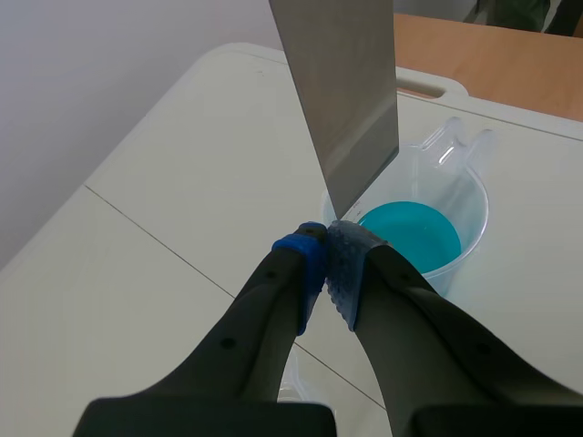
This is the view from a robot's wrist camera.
estimated depth of the spot at pixel (495, 326): 23.7 centimeters
the spot at pixel (456, 361) depth estimate: 6.4 centimeters
the spot at pixel (85, 366) distance from viewpoint: 31.8 centimeters
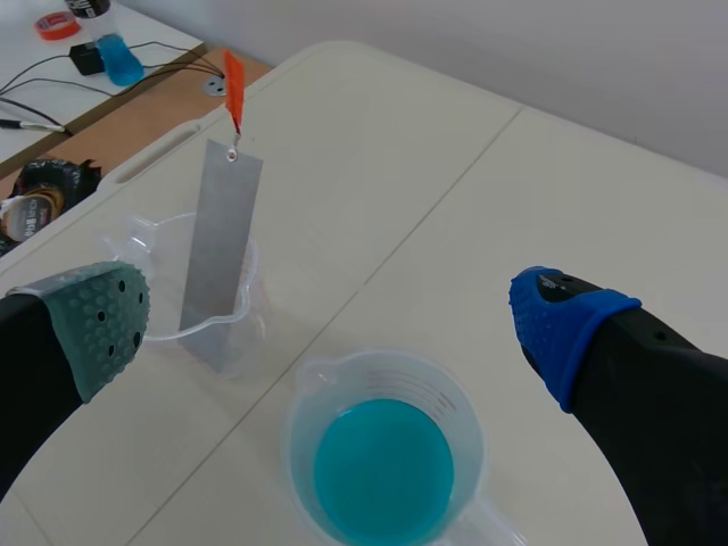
estimated depth of the spot at pixel (377, 77): 50.2 centimeters
the grey metal plate @ (220, 245) depth estimate: 28.0 centimeters
the spot at pixel (697, 245) distance from viewpoint: 35.7 centimeters
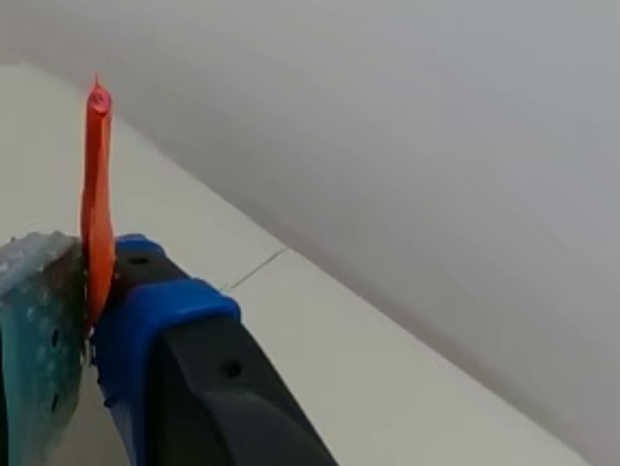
estimated depth of the spot at pixel (137, 328): 10.1 centimeters
the spot at pixel (369, 460) depth estimate: 47.9 centimeters
the spot at pixel (269, 27) distance from viewpoint: 68.8 centimeters
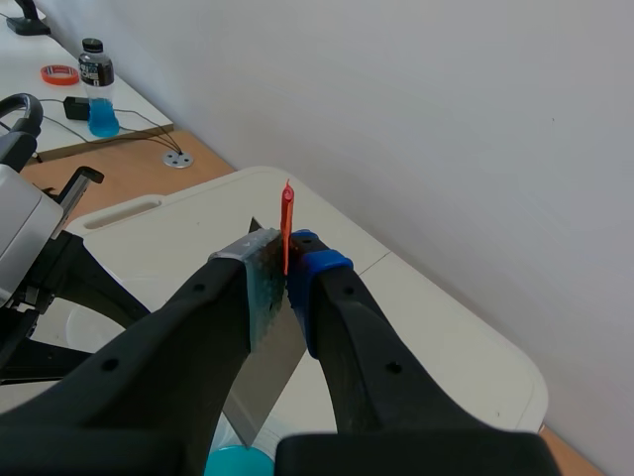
estimated depth of the spot at pixel (612, 155): 47.9 centimeters
the spot at pixel (604, 310) depth estimate: 55.9 centimeters
the spot at pixel (331, 427) distance from viewpoint: 38.6 centimeters
